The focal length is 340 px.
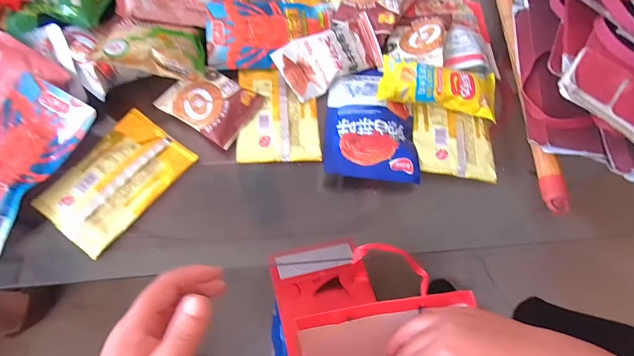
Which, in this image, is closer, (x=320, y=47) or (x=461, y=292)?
(x=461, y=292)

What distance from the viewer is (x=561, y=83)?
409 millimetres

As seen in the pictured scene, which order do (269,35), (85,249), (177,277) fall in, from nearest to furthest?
(177,277) < (85,249) < (269,35)

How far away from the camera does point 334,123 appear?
44.4 centimetres

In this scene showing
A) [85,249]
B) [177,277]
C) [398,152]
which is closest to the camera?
[177,277]

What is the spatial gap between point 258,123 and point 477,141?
286mm

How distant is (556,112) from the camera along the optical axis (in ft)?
1.471

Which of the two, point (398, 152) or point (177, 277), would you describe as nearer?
point (177, 277)

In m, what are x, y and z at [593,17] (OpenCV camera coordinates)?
(0.356, -0.207, 0.446)

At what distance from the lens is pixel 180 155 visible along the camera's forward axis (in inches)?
16.44

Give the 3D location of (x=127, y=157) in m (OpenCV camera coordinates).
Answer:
(-0.223, -0.024, 0.405)

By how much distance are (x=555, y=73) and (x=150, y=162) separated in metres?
0.521

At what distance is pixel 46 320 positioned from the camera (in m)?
0.755

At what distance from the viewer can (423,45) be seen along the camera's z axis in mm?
475

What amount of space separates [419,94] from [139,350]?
397 millimetres

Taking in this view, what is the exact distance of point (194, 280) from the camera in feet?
0.919

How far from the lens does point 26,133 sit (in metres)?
0.382

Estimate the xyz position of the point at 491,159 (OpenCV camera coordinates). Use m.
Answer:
(0.222, -0.024, 0.440)

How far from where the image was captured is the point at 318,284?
0.684 meters

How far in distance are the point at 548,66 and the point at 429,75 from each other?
167 mm

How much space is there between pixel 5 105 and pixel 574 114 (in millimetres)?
673

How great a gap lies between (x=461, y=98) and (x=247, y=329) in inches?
25.69

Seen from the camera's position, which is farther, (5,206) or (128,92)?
(128,92)
